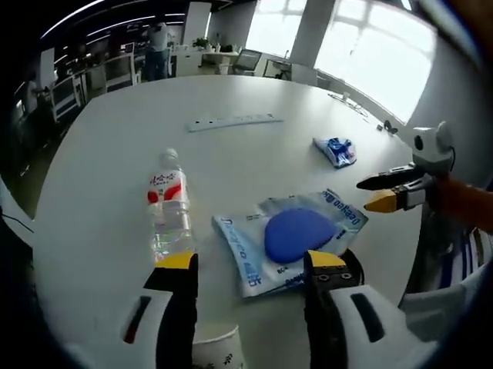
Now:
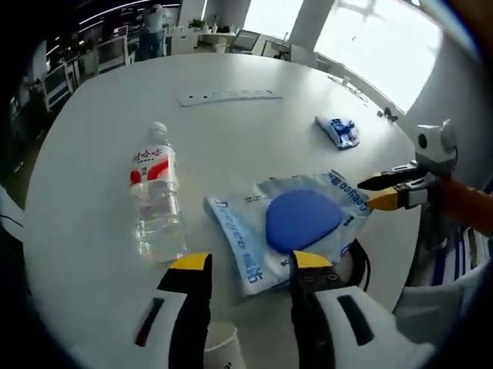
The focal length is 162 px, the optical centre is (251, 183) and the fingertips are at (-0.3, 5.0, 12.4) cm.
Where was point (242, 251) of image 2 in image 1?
[243, 260]
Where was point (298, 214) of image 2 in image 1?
[293, 230]
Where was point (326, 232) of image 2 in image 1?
[320, 244]
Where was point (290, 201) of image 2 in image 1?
[286, 218]
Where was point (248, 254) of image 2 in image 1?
[249, 263]
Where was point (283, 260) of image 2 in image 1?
[279, 268]
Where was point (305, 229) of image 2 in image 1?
[299, 242]
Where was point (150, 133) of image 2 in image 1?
[162, 158]
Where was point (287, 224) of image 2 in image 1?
[283, 238]
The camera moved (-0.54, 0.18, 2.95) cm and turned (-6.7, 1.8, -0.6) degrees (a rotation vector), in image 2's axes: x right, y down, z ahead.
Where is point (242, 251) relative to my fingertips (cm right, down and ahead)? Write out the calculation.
Match in image 1: (243, 260)
Lens distortion: too large to triangulate
Depth by eye: about 13.2 cm
Right of the camera: about -0.8 cm
Down from the camera: about 5.9 cm
From the fingertips = (right, down, depth) - fingertips = (-0.8, 5.9, 13.2) - (-0.3, 5.0, 12.4) = (-0.5, 0.9, 0.8) cm
Between the fingers? maybe
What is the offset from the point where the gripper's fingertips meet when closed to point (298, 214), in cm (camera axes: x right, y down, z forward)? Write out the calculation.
Match in image 1: (293, 230)
Lens distortion: too large to triangulate
Depth by eye: about 17.6 cm
Right of the camera: about 5.4 cm
Down from the camera: about 3.6 cm
From the fingertips = (right, down, depth) - fingertips = (5.4, 3.6, 17.6) - (-0.3, 5.0, 12.4) = (5.7, -1.4, 5.2) cm
Between the fingers? no
